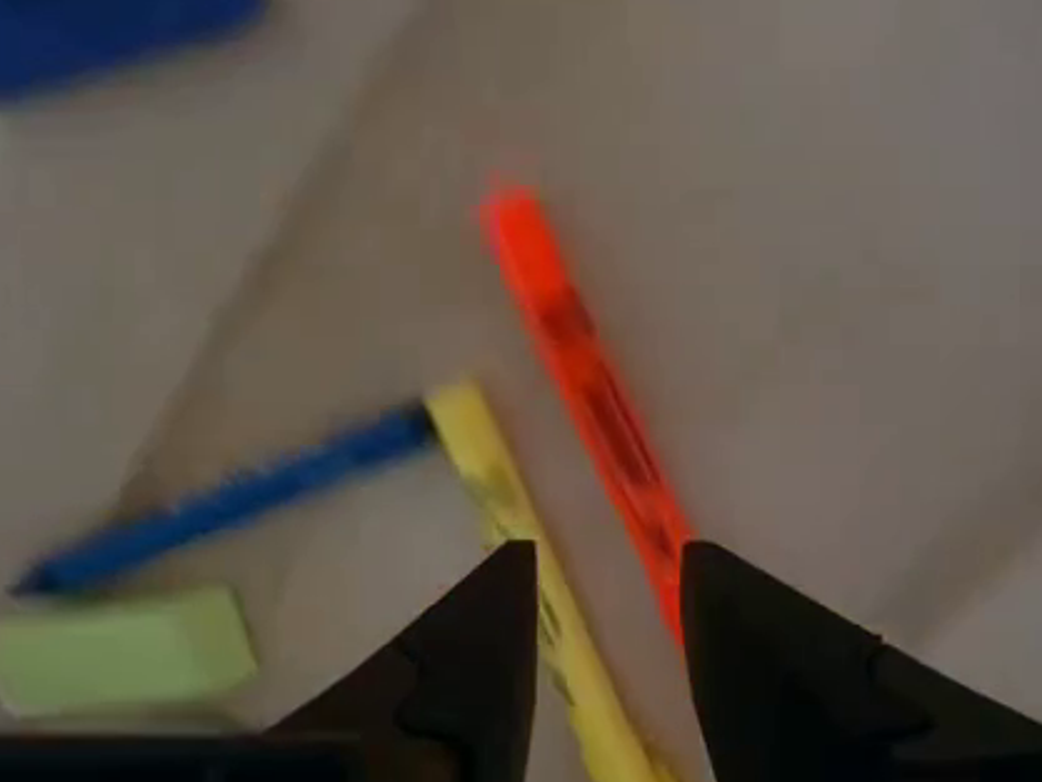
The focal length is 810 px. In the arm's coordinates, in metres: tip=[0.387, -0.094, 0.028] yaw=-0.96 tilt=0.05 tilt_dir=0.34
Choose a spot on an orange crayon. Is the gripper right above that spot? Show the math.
Orange crayon: pixel (578, 373)
Spot straight below the gripper: (602, 496)
Gap right in the image ≈ -0.004 m
Gap up in the image ≈ 0.022 m
Image right, in the arm's axes = (cos(yaw), sin(yaw)) = (cos(-0.96), sin(-0.96)) = (0.574, -0.819)
Image up, in the arm's axes = (-sin(yaw), cos(yaw)) = (0.819, 0.574)
Move = gap right · image right + gap up · image up = -0.004 · (0.574, -0.819) + 0.022 · (0.819, 0.574) = (0.016, 0.016) m
Goal = tip + move = (0.387, -0.094) + (0.016, 0.016) = (0.403, -0.078) m
Length of the move = √(0.016² + 0.016²) = 0.023 m
Lined up (within 0.02 m)? 0.023 ≥ 0.02, so no
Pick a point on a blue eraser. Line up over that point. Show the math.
Blue eraser: pixel (91, 31)
Spot straight below the gripper: (602, 496)
Gap right in the image ≈ -0.074 m
Gap up in the image ≈ 0.072 m
Image right, in the arm's axes = (cos(yaw), sin(yaw)) = (cos(-0.96), sin(-0.96)) = (0.574, -0.819)
Image up, in the arm's axes = (-sin(yaw), cos(yaw)) = (0.819, 0.574)
Move = gap right · image right + gap up · image up = -0.074 · (0.574, -0.819) + 0.072 · (0.819, 0.574) = (0.016, 0.102) m
Goal = tip + move = (0.387, -0.094) + (0.016, 0.102) = (0.403, 0.008) m
Length of the move = √(0.016² + 0.102²) = 0.103 m
Already lined up (within 0.02 m)? 0.103 ≥ 0.02, so no
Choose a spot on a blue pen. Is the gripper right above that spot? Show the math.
Blue pen: pixel (228, 503)
Spot straight below the gripper: (602, 496)
Gap right in the image ≈ -0.065 m
Gap up in the image ≈ -0.002 m
Image right, in the arm's axes = (cos(yaw), sin(yaw)) = (cos(-0.96), sin(-0.96)) = (0.574, -0.819)
Image up, in the arm's axes = (-sin(yaw), cos(yaw)) = (0.819, 0.574)
Move = gap right · image right + gap up · image up = -0.065 · (0.574, -0.819) + (-0.002) · (0.819, 0.574) = (-0.039, 0.052) m
Goal = tip + move = (0.387, -0.094) + (-0.039, 0.052) = (0.348, -0.042) m
Length of the move = √((-0.039)² + 0.052²) = 0.065 m
Lined up (within 0.02 m)? 0.065 ≥ 0.02, so no
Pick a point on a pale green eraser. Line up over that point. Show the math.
Pale green eraser: pixel (111, 653)
Spot straight below the gripper: (602, 496)
Gap right in the image ≈ -0.093 m
Gap up in the image ≈ -0.034 m
Image right, in the arm's axes = (cos(yaw), sin(yaw)) = (cos(-0.96), sin(-0.96)) = (0.574, -0.819)
Image up, in the arm's axes = (-sin(yaw), cos(yaw)) = (0.819, 0.574)
Move = gap right · image right + gap up · image up = -0.093 · (0.574, -0.819) + (-0.034) · (0.819, 0.574) = (-0.081, 0.057) m
Goal = tip + move = (0.387, -0.094) + (-0.081, 0.057) = (0.306, -0.037) m
Length of the move = √((-0.081)² + 0.057²) = 0.099 m
Already lined up (within 0.02 m)? 0.099 ≥ 0.02, so no
